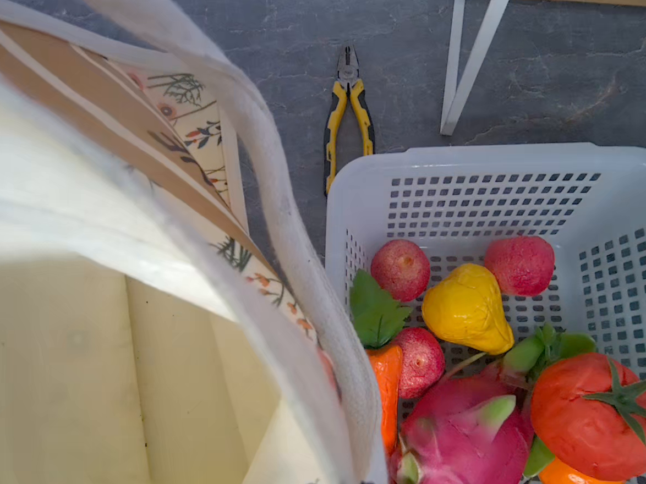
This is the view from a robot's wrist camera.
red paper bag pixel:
no red paper bag in this image
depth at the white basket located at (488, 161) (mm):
284
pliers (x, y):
(348, 74)
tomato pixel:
(596, 418)
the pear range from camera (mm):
297
